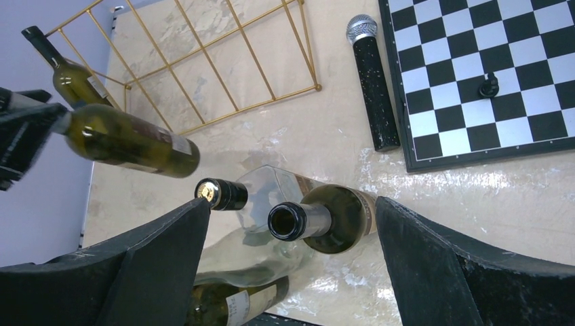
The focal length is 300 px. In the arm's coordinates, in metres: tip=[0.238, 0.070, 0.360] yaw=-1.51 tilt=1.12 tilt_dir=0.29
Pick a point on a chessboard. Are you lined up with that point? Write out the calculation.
Chessboard: at (455, 40)
Spot straight below the gripper: (363, 231)
Offset right in the picture ≈ 0.126 m
Offset up in the picture ≈ 0.280 m
Picture right, in the arm's axes = (cos(yaw), sin(yaw)) = (cos(-1.51), sin(-1.51)) = (0.061, -0.998)
Picture up, in the arm's axes = (-sin(yaw), cos(yaw)) = (0.998, 0.061)
Move = offset right × picture right + offset up × picture up = 0.126 × (0.061, -0.998) + 0.280 × (0.998, 0.061) = (0.287, -0.109) m
New position = tip + move = (0.238, 0.070) + (0.287, -0.109) = (0.525, -0.039) m
Length of the move = √(0.287² + (-0.109)²) = 0.307 m
Lined up (within 0.02 m)? 0.307 ≥ 0.02, so no
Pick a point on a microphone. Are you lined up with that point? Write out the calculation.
Microphone: at (362, 26)
Spot straight below the gripper: (363, 231)
Offset right in the picture ≈ -0.003 m
Offset up in the picture ≈ 0.325 m
Picture right, in the arm's axes = (cos(yaw), sin(yaw)) = (cos(-1.51), sin(-1.51)) = (0.061, -0.998)
Picture up, in the arm's axes = (-sin(yaw), cos(yaw)) = (0.998, 0.061)
Move = offset right × picture right + offset up × picture up = -0.003 × (0.061, -0.998) + 0.325 × (0.998, 0.061) = (0.324, 0.023) m
New position = tip + move = (0.238, 0.070) + (0.324, 0.023) = (0.562, 0.093) m
Length of the move = √(0.324² + 0.023²) = 0.325 m
Lined up (within 0.02 m)? 0.325 ≥ 0.02, so no
